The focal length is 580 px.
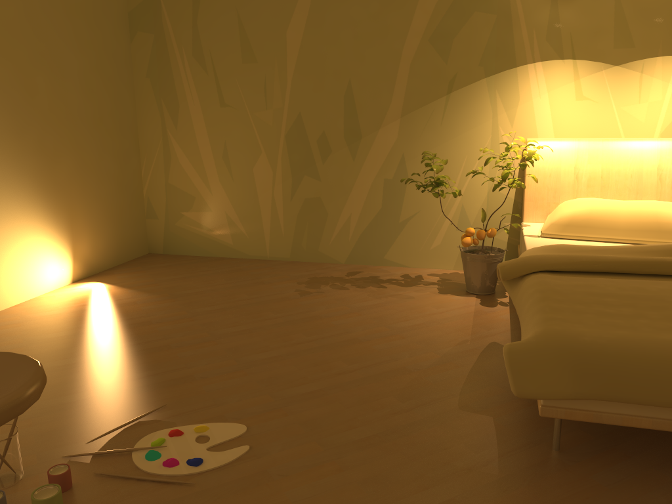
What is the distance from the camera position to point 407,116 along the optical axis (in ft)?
12.7

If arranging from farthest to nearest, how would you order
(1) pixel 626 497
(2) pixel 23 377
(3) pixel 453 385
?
(3) pixel 453 385, (1) pixel 626 497, (2) pixel 23 377

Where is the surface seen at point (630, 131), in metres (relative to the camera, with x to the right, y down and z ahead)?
(1.80, -0.73, 3.54)

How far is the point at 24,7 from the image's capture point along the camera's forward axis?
10.9 feet

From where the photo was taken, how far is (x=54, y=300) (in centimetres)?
345

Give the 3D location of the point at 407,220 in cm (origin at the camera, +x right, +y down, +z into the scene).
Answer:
(49, -22, 403)

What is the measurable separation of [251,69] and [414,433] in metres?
2.98

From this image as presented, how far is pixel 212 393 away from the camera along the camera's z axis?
88.6 inches

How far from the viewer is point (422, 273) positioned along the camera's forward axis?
3946 millimetres

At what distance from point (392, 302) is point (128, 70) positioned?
2648 mm

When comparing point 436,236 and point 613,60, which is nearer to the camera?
point 613,60

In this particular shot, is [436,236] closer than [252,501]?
No

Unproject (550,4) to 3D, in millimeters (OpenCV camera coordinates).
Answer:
(1293, -1490, 3511)

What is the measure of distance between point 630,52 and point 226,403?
3.06m

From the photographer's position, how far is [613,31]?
11.3ft

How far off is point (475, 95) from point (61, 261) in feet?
9.36

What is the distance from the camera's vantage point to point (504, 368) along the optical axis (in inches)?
96.1

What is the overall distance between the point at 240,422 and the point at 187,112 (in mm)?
2891

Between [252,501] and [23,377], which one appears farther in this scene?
[252,501]

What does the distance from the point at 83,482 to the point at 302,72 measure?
3029 millimetres

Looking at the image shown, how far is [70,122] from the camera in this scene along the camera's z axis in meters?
3.73

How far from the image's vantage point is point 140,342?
2781 millimetres

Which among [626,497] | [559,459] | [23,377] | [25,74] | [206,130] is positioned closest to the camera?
[23,377]
